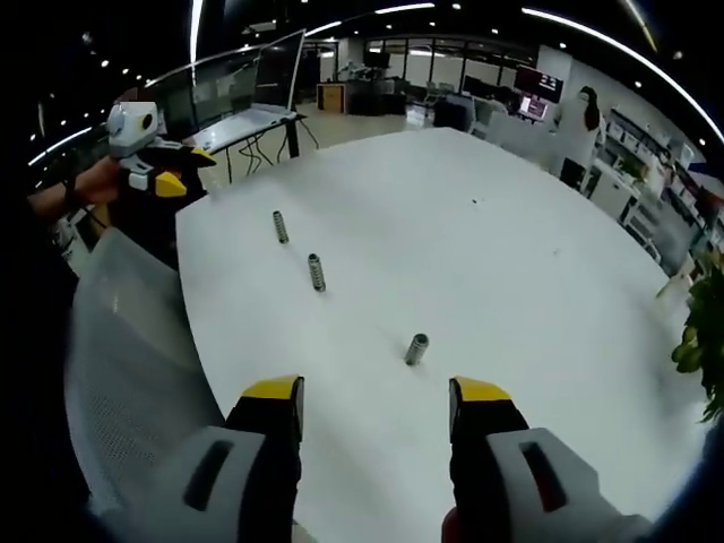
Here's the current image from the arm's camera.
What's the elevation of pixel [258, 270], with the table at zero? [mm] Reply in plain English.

It's 0 mm up.

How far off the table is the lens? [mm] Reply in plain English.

The camera is at 254 mm.

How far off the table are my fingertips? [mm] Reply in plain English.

I'd estimate 119 mm.

